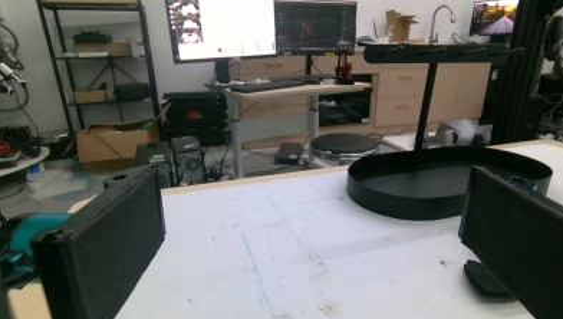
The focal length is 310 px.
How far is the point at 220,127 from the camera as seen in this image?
2779mm

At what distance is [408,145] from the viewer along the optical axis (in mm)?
2726

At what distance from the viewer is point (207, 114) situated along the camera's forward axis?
2731 mm

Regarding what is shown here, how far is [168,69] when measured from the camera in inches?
113.85

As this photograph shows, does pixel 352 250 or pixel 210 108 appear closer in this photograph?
pixel 352 250

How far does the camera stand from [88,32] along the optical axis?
2.55 metres

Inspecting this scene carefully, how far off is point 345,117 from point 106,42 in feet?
7.28

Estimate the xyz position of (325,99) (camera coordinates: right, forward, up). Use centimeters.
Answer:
(40.9, 291.1, 55.7)

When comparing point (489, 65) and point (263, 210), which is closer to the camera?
point (263, 210)

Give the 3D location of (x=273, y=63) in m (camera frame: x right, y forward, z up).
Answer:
(-0.064, 2.513, 0.772)

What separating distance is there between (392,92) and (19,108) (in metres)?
3.29

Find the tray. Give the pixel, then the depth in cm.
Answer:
(450,181), 46.3 cm

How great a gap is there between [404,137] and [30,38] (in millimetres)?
3391

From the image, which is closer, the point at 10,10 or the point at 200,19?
the point at 200,19

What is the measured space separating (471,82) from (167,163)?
125.90 inches

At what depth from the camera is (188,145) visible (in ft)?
5.61

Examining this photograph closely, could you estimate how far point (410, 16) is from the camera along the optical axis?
3121 millimetres

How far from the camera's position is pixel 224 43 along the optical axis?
65.01 inches
